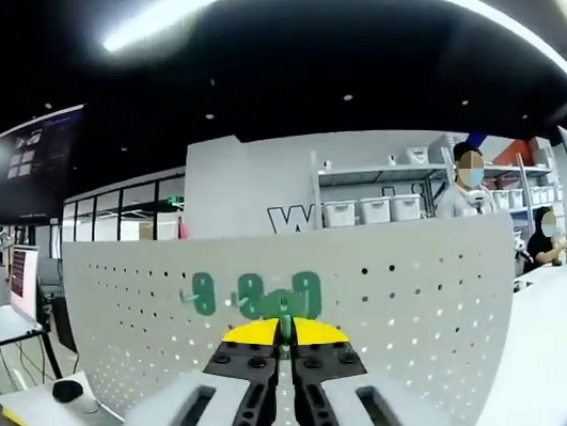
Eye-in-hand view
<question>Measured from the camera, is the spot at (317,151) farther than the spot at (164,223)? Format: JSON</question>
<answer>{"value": false}</answer>
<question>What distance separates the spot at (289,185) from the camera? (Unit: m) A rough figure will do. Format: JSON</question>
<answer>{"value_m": 2.8}</answer>
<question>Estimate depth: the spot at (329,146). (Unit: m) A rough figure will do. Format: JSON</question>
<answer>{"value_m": 2.8}</answer>
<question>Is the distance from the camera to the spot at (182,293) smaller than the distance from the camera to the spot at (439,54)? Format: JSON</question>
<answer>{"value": true}</answer>
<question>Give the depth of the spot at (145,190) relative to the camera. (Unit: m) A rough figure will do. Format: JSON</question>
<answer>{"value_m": 3.8}</answer>
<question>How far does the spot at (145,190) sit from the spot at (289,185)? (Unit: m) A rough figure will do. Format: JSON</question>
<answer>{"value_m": 3.0}</answer>
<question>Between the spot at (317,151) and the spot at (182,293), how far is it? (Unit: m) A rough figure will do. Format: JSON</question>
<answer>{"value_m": 2.8}</answer>
